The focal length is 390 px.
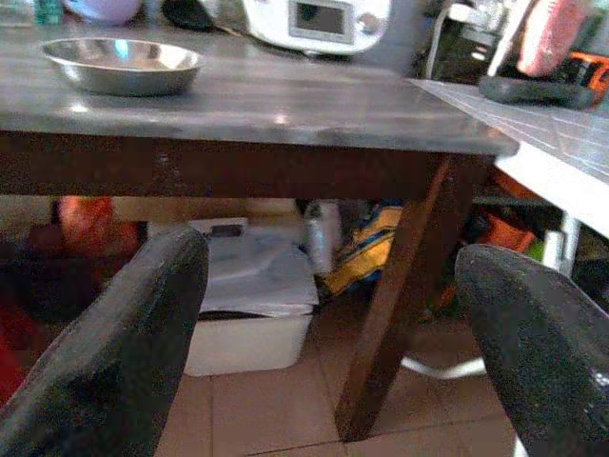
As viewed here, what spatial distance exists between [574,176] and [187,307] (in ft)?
1.381

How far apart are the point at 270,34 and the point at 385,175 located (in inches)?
15.80

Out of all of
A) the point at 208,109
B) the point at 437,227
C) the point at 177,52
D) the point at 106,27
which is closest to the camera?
the point at 208,109

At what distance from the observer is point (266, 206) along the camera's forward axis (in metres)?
0.968

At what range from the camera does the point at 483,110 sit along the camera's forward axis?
1.846ft

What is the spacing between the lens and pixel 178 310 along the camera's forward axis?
0.078 meters

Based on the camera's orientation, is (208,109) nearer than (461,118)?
Yes

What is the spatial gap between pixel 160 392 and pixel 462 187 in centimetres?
45.5

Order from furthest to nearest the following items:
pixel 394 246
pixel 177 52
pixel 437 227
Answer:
pixel 394 246 → pixel 437 227 → pixel 177 52

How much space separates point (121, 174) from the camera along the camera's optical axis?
1.191ft

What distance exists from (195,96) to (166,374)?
0.367 m

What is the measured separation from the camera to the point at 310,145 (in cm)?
38.3

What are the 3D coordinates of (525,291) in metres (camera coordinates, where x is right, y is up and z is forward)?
(0.042, -0.012, 0.073)

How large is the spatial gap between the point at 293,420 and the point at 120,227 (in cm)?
60.0

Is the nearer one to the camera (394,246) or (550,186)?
(550,186)

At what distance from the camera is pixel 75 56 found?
389mm

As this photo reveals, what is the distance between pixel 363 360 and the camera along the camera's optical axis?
2.284 ft

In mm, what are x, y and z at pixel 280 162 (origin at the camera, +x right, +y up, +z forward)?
(-28, 67, 391)

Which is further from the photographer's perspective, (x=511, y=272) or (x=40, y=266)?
(x=40, y=266)

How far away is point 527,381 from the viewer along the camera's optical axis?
0.072 m

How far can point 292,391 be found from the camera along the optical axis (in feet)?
2.980

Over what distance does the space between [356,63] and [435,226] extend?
1.317 ft

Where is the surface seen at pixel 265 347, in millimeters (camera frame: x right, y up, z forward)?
(-99, -279, 892)
